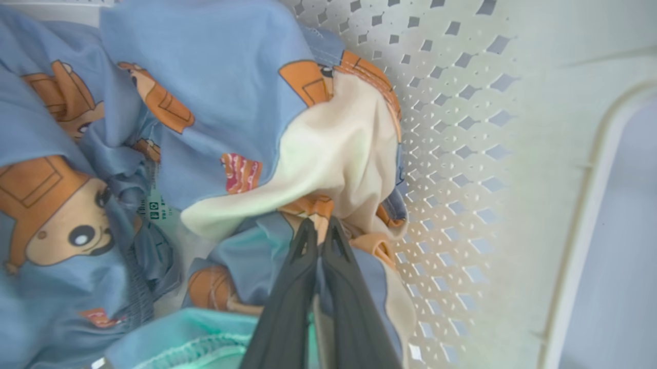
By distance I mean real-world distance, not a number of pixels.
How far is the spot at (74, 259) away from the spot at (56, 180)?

0.030 m

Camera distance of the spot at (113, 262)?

0.099 m

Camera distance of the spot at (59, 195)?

0.089 m

